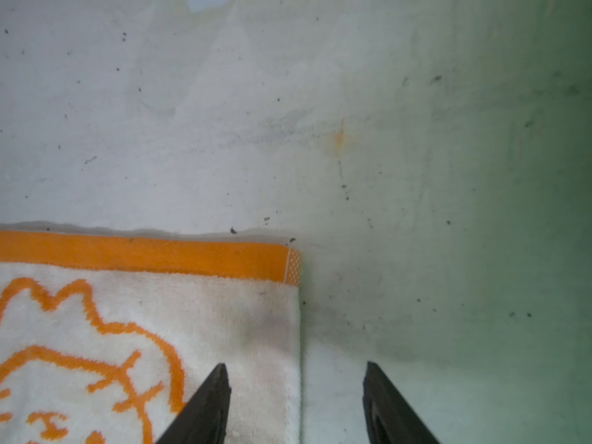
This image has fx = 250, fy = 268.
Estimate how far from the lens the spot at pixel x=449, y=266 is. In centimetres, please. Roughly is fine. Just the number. 10
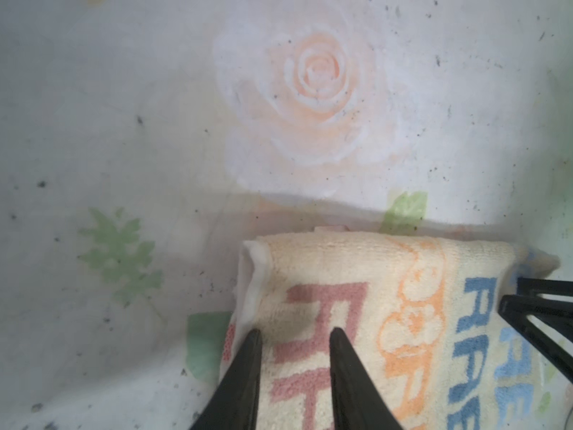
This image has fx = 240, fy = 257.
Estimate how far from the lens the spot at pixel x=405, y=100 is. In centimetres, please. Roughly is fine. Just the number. 14
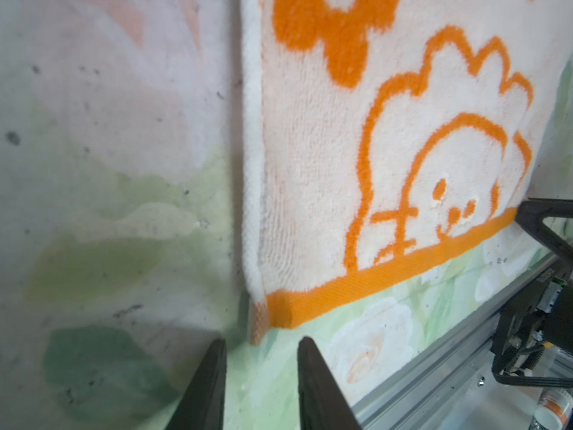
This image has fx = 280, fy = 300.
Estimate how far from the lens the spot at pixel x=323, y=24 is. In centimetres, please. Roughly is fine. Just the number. 8
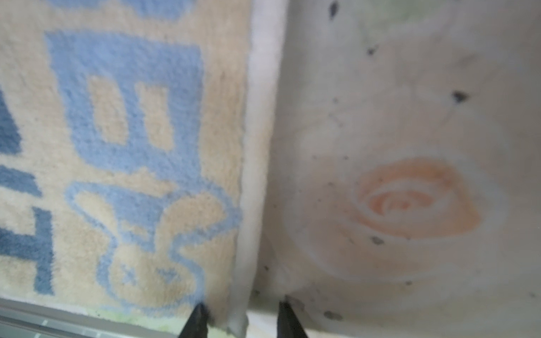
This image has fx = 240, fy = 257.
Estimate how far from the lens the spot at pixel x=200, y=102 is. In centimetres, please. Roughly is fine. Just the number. 6
